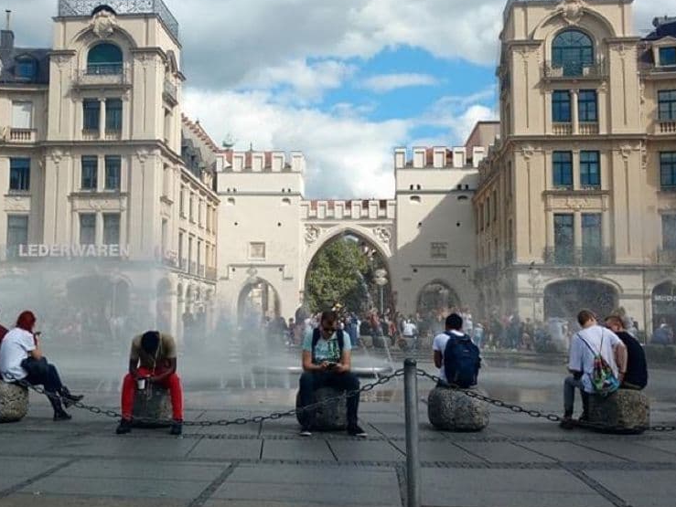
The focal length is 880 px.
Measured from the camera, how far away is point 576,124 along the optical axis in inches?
1783

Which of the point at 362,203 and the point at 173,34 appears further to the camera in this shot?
the point at 362,203

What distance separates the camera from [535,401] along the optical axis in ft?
49.6

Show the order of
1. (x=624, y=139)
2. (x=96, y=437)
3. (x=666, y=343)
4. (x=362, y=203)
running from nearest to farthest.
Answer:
(x=96, y=437) < (x=666, y=343) < (x=624, y=139) < (x=362, y=203)

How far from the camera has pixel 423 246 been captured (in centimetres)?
6397

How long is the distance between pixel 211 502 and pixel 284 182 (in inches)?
2325

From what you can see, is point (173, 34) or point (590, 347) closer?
point (590, 347)

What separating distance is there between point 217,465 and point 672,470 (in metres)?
4.21

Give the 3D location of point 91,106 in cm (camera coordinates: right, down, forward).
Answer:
(-1361, -812, 4765)

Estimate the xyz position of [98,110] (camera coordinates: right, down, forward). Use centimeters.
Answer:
(-1318, -786, 4760)

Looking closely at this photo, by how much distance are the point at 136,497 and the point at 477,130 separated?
69.4 m

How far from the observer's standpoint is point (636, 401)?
35.3 feet

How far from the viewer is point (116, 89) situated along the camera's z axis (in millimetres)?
47280

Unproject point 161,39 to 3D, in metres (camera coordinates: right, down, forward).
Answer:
(-9.85, -11.96, 48.44)

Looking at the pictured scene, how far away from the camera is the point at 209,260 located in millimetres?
62375

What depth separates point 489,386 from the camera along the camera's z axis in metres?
18.0

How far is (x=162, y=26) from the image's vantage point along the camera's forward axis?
48.6 metres

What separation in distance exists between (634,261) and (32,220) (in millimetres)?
31580

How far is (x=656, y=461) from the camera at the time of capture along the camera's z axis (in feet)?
29.4

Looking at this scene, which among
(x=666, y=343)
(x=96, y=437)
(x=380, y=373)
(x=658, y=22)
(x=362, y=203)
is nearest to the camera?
(x=96, y=437)

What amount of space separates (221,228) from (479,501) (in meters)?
59.1

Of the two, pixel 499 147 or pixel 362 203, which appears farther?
pixel 362 203

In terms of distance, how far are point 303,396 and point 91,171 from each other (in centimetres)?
3966
